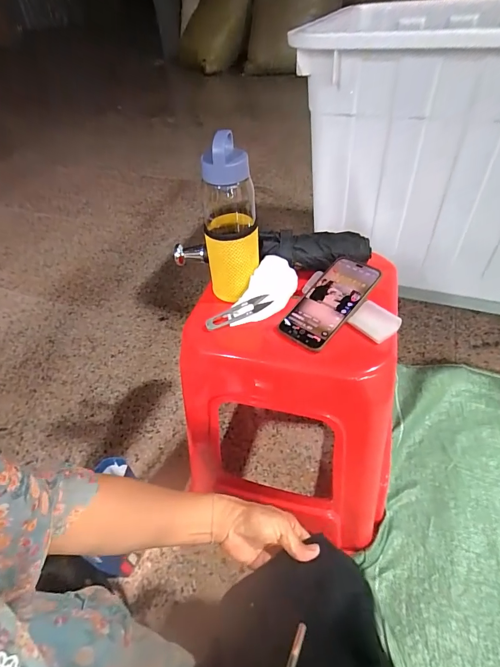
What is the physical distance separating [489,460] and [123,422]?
0.908 meters

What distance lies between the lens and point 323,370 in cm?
47.7

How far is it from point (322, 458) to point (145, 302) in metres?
0.839

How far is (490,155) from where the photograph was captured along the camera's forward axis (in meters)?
0.711

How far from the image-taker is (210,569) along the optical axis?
74.7 cm

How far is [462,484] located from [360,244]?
1.983ft

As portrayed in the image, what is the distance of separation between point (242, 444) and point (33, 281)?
3.517 feet

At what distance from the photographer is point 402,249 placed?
0.985 metres

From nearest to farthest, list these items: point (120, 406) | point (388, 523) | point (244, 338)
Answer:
point (244, 338), point (388, 523), point (120, 406)

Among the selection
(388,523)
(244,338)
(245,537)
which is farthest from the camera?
(388,523)

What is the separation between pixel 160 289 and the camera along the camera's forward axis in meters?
1.387

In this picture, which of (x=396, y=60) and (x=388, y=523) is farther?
(x=388, y=523)

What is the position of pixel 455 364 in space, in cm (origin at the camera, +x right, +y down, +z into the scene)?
(56.4, 8.4, 101.0)

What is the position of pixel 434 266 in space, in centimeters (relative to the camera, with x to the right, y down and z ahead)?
(47.2, -17.2, 94.5)

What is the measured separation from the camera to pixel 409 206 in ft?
2.936

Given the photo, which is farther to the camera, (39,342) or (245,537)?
(39,342)

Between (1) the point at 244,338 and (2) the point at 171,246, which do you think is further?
(2) the point at 171,246

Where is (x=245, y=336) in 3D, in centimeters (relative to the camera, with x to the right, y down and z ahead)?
(-0.7, 0.5, 52.3)

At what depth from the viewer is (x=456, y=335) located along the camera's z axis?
3.630 feet

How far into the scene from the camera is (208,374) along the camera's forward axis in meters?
0.545

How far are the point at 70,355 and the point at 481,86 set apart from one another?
47.72 inches

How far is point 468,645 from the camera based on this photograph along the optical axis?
622mm

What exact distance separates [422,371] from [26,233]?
184.8 cm
